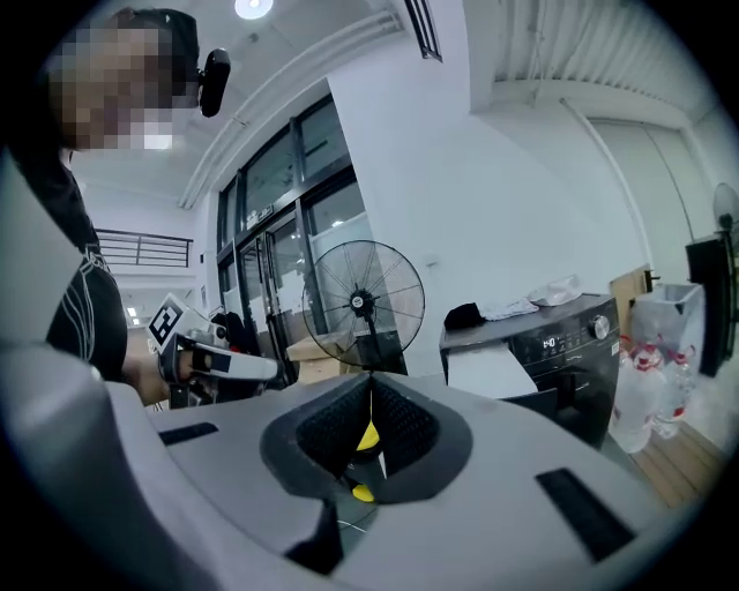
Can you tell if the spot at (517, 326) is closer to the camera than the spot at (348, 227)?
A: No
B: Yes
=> B
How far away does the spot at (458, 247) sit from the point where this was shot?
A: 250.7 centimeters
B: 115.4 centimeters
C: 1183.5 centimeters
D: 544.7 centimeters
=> B
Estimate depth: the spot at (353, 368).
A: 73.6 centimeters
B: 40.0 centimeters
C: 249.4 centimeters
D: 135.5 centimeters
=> D
